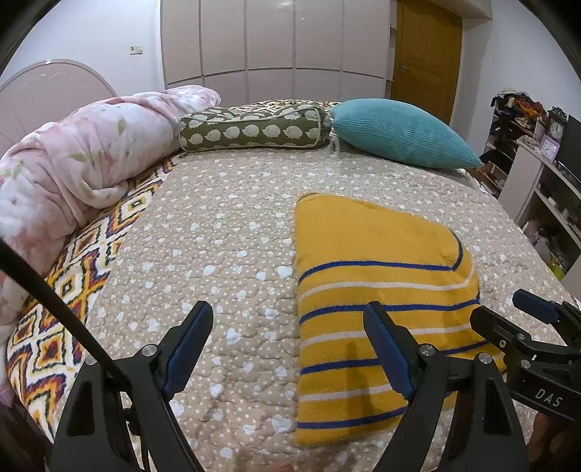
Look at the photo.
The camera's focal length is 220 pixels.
Prompt: Which is at a greater distance from the camera, point (473, 235) or point (321, 86)?
Response: point (321, 86)

Prompt: Which is at a greater distance from the camera, point (273, 98) or point (210, 147)?
Response: point (273, 98)

Prompt: Which is at a greater distance from the camera, point (259, 179) or point (230, 66)?
Response: point (230, 66)

Prompt: Tell me the distance from the viewpoint to point (350, 391). Give it in centimetres. Leave out the unit.
Response: 11.9

